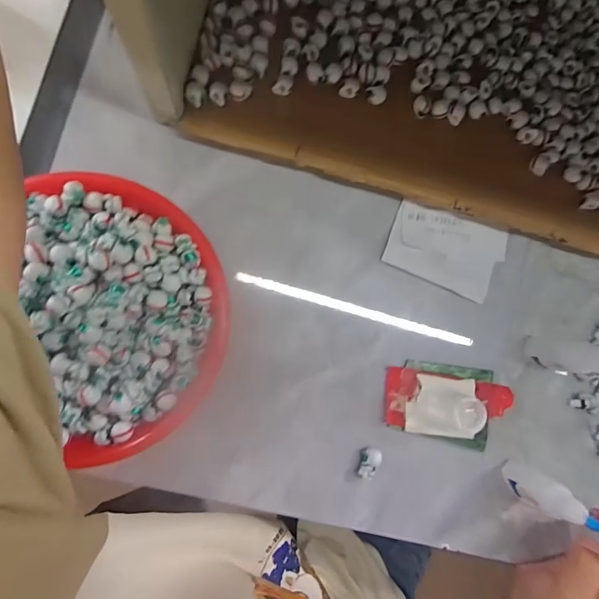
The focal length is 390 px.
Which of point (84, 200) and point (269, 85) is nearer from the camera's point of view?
point (84, 200)

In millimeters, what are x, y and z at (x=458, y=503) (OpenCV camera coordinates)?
(132, 169, 322)

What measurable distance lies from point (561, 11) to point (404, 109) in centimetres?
17.5

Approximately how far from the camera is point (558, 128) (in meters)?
0.332

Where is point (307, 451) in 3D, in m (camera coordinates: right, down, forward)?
(0.006, 0.122, 0.313)

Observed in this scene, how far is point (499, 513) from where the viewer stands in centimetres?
33.3

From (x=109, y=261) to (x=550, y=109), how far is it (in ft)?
1.223

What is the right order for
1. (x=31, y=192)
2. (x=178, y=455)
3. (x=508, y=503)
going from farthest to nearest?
1. (x=508, y=503)
2. (x=178, y=455)
3. (x=31, y=192)

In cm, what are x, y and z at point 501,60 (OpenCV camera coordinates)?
(17.2, -20.4, 33.1)

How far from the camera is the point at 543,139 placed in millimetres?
331

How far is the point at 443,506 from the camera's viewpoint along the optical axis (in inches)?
12.62

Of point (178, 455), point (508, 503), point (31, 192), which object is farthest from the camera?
point (508, 503)

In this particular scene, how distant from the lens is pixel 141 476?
29.1cm

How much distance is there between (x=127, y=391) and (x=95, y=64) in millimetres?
252

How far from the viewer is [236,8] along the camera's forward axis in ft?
0.979

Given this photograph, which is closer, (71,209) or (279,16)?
(71,209)

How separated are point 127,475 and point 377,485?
0.195 m

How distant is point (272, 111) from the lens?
304 mm

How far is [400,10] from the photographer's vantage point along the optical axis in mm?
319

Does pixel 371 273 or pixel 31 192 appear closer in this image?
pixel 31 192

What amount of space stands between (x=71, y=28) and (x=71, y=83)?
0.041m

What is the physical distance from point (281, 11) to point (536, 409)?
395 millimetres

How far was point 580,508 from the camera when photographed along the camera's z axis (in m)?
0.269
